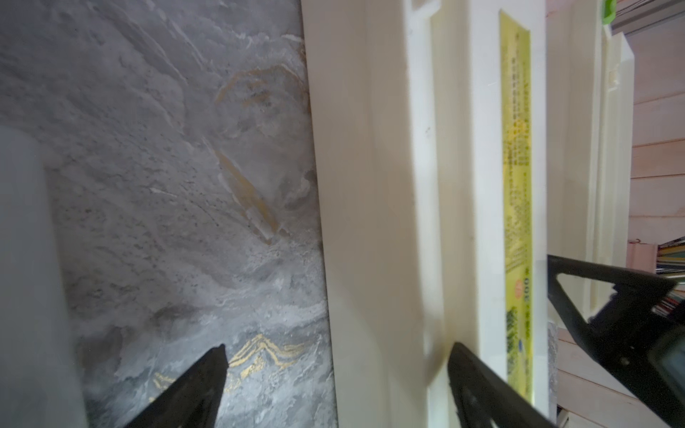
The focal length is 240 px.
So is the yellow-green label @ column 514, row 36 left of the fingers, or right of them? right
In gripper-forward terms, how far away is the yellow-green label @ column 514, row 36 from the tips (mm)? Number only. 55
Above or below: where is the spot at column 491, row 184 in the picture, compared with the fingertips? above
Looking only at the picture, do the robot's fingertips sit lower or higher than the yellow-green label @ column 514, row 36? lower
